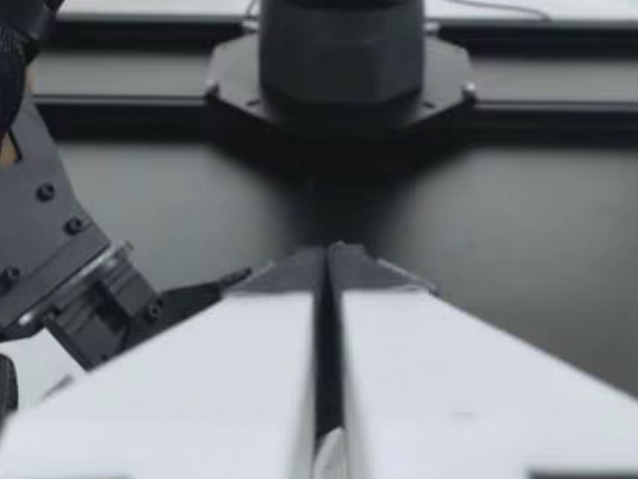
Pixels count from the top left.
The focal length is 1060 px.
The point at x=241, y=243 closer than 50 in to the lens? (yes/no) yes
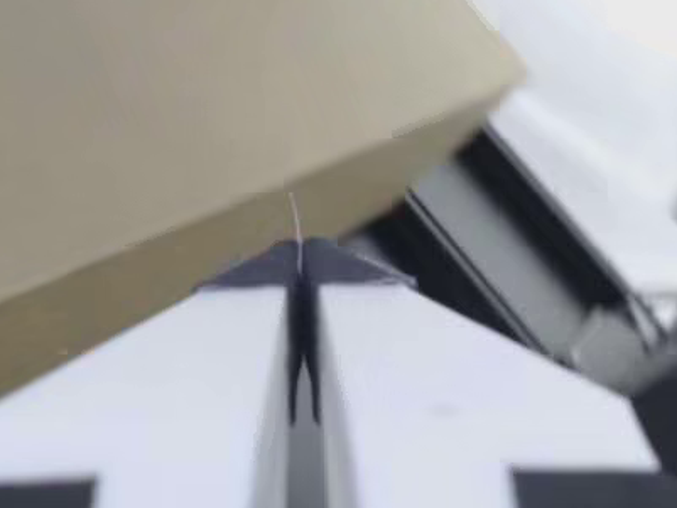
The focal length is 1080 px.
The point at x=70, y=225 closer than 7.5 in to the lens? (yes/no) no
